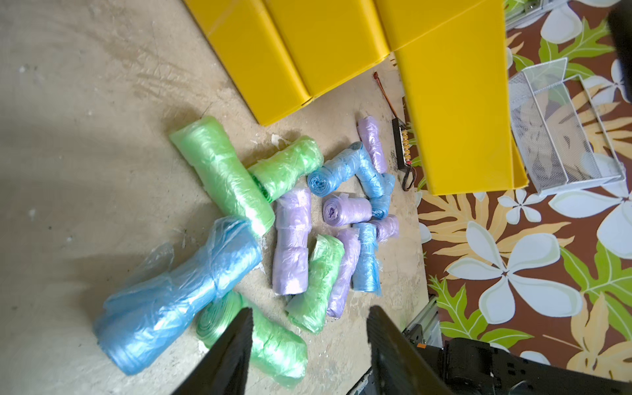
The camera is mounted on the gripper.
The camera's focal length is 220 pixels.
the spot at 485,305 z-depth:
62.5 cm
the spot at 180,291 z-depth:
14.1 cm
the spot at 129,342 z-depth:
11.8 cm
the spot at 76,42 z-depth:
14.4 cm
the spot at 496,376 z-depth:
34.9 cm
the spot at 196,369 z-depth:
6.3 cm
